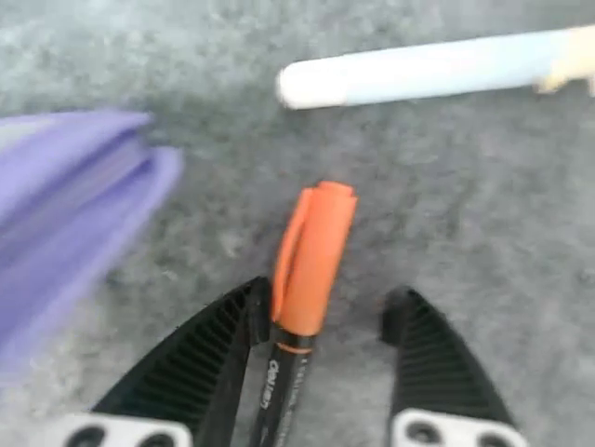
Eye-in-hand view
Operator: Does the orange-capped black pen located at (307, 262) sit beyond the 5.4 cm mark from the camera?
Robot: yes
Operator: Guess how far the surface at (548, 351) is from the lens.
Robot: 12 cm
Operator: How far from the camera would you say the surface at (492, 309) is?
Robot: 12 cm
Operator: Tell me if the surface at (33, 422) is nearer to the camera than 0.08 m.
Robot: no
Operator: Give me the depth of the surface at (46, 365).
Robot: 12 cm
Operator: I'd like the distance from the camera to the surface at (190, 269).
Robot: 12 cm
